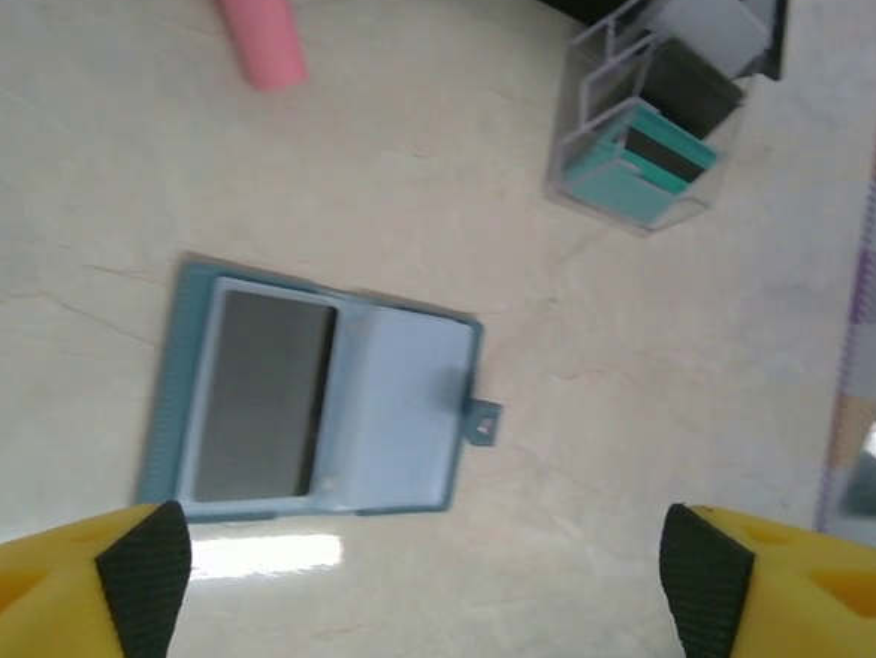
### In the wrist camera, up or down from the end effector centerline, how far is the teal credit card at (636, 160) (inches)?
up by 0.2 in

### In the wrist camera, up or down from the end effector centerline, how far is the pink marker at (254, 21)?
a. up by 3.0 in
b. down by 3.0 in
a. up by 3.0 in

### fingertips to the pink marker at (254, 21), forward component along the gripper's pointing direction only?
a. 2.8 in
b. 7.0 in
c. 11.0 in
d. 4.5 in
b. 7.0 in

### How much farther forward along the gripper's pointing direction is the teal credit card at (636, 160) than the fingertips?
a. 10.7 in
b. 7.3 in
c. 15.7 in
d. 23.1 in
a. 10.7 in

